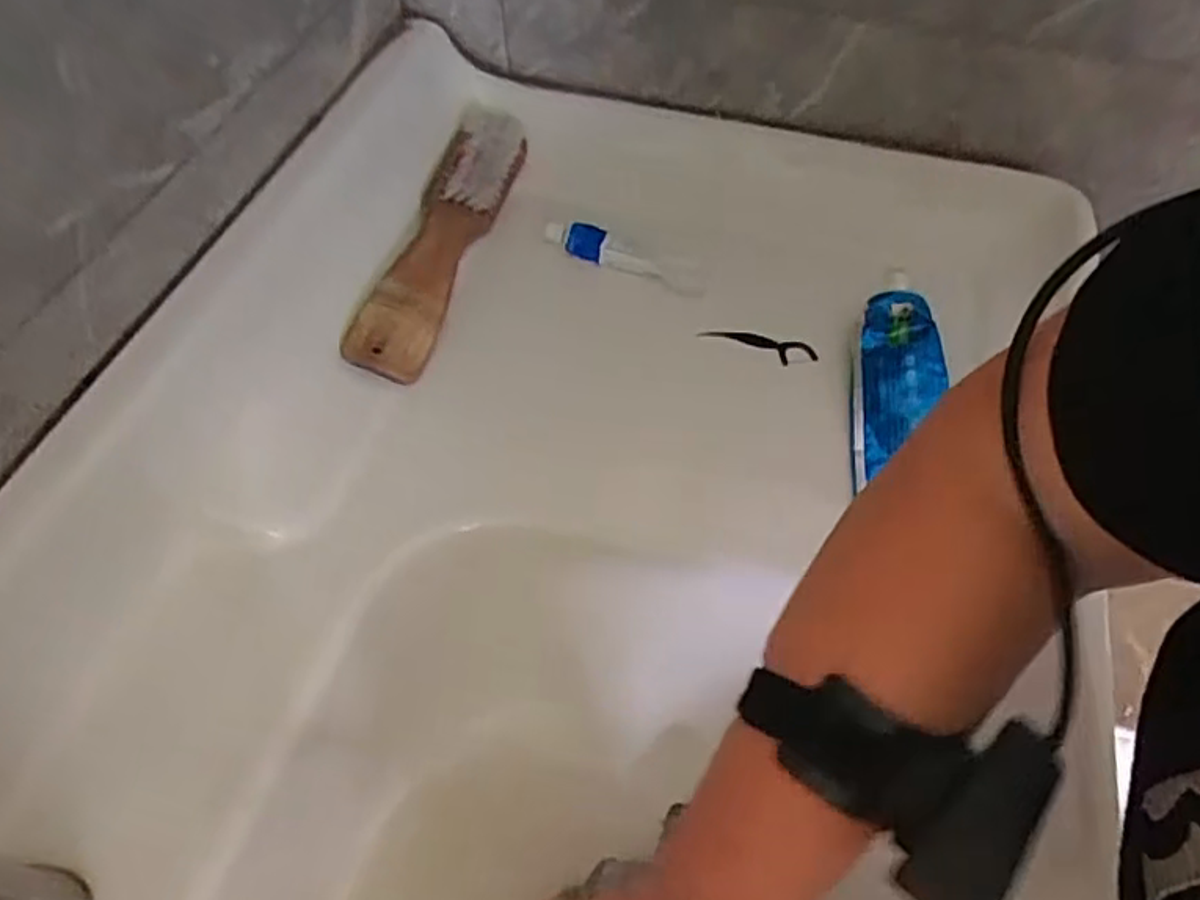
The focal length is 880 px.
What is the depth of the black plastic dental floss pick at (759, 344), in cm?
53.8
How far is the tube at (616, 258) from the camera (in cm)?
55.7
